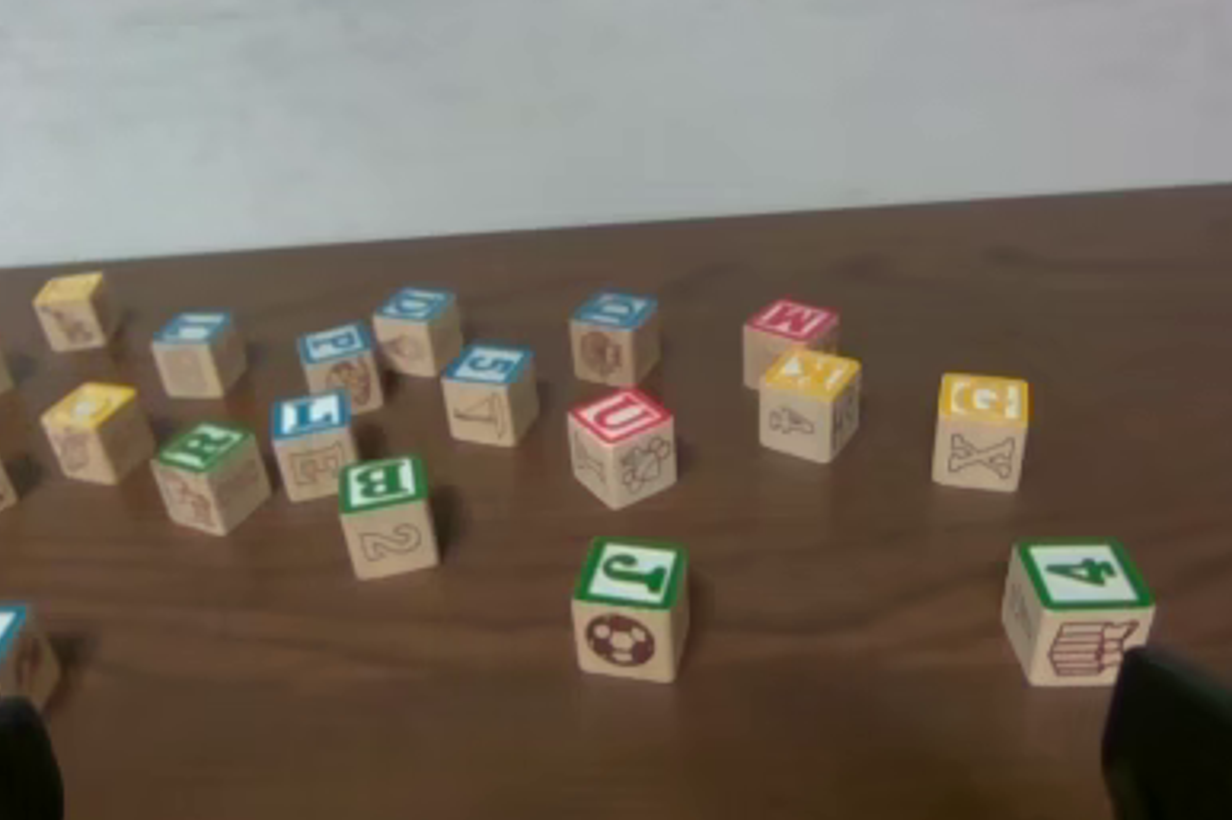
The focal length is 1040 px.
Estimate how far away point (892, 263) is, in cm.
54.2
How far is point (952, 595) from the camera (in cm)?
33.5
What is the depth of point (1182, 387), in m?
0.420
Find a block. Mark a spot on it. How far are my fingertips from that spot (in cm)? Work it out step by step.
Where the fingertips would meet: pixel (549, 771), depth: about 9.5 cm
Block: pixel (1077, 598), depth: about 28.8 cm
Ahead = object depth - fingertip depth = 28.8 - 9.5 = 19.3 cm
Right of the fingertips: about 14.7 cm
Down from the fingertips: about 2.3 cm
Distance = sqrt(ahead^2 + right^2 + down^2) = sqrt(19.3^2 + 14.7^2 + 2.3^2) = 24.4 cm
